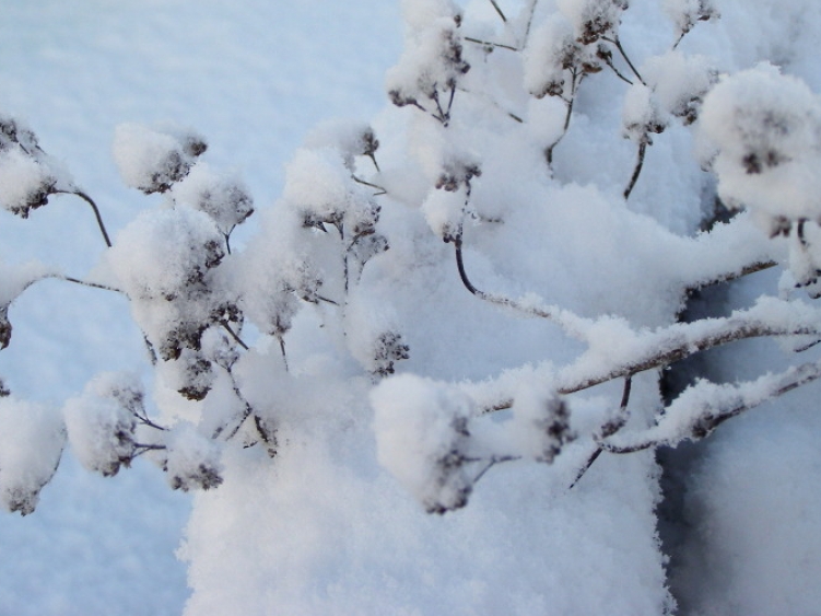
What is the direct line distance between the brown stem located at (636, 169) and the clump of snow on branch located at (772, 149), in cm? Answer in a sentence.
In the real scene, the brown stem located at (636, 169) and the clump of snow on branch located at (772, 149) are separated by 10.2cm, point to point.

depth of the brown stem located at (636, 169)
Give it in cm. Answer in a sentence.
From where the picture was taken, the brown stem located at (636, 169) is about 28.4cm away.

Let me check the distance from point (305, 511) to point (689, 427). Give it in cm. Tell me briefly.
The Euclidean distance from point (305, 511) to point (689, 427) measures 8.2cm.

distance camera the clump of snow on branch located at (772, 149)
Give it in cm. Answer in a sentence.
The estimated depth of the clump of snow on branch located at (772, 149) from the camera is 18.2cm.

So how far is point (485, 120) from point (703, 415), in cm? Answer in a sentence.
A straight line from point (485, 120) to point (703, 415) would be 12.3cm long.

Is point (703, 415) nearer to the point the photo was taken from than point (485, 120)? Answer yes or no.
yes

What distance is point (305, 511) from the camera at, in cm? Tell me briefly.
The distance between the lens and point (305, 511) is 24.7cm.

